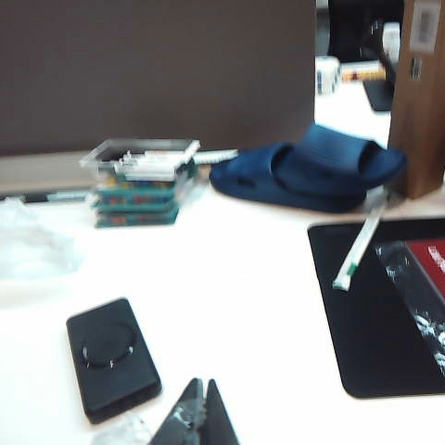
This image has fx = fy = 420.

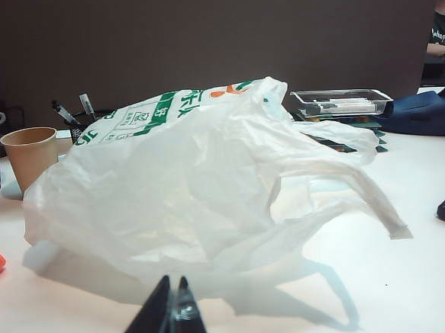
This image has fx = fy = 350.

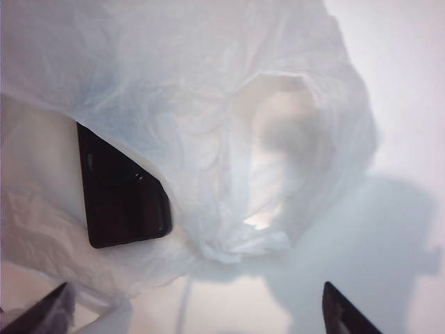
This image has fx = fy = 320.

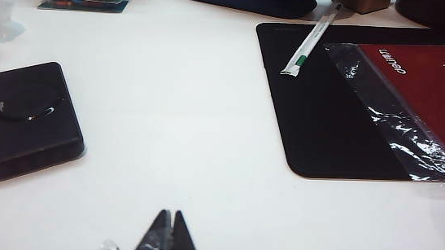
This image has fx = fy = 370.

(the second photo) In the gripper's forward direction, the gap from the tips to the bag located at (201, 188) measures 19.2 centimeters.
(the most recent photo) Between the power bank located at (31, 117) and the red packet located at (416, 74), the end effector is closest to the power bank.
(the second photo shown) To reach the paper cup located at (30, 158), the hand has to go left.
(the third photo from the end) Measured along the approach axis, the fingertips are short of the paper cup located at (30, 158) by 34.3 centimeters.
